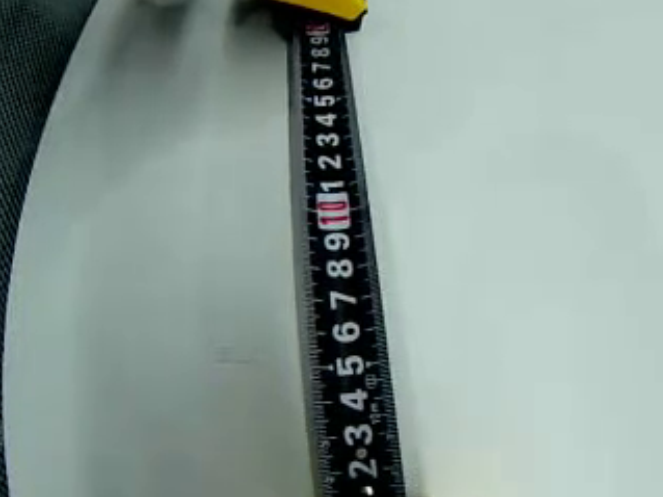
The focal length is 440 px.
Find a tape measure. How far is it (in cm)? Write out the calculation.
Position in the image: (352, 398)
Endpoints: (303, 287), (377, 278)
Size in the image = √((377 − 303)² + (287 − 278)²) = 75 px
Physical size ≈ 2.2 cm
Depth = focal length × physical size ÷ size in the image = 440 × 2.2 ÷ 75 = 12.9 cm
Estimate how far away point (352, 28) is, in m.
0.18
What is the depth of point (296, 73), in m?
0.16
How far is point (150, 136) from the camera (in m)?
0.17
